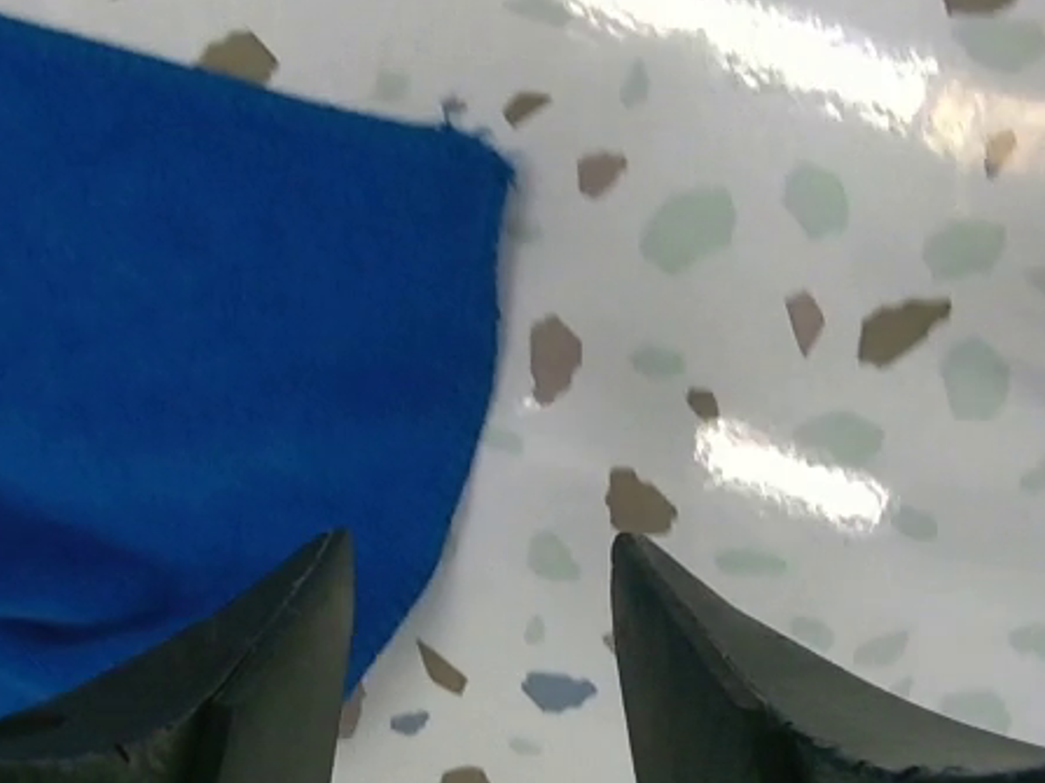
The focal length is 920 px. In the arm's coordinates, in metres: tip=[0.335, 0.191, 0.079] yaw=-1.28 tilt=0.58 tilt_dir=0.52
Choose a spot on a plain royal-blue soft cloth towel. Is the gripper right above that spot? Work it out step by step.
Plain royal-blue soft cloth towel: pixel (92, 323)
Going straight down, the gripper lands at: (527, 429)
Error right in the picture ≈ -0.104 m
Error up in the picture ≈ 0.024 m
Picture right, in the arm's axes = (cos(yaw), sin(yaw)) = (cos(-1.28), sin(-1.28)) = (0.287, -0.958)
Picture up, in the arm's axes = (-sin(yaw), cos(yaw)) = (0.958, 0.287)
Move = error right · picture right + error up · picture up = -0.104 · (0.287, -0.958) + 0.024 · (0.958, 0.287) = (-0.007, 0.107) m
Target = tip + move = (0.335, 0.191) + (-0.007, 0.107) = (0.328, 0.298) m
Distance to move = √((-0.007)² + 0.107²) = 0.107 m
Lined up (within 0.02 m)? 0.107 ≥ 0.02, so no
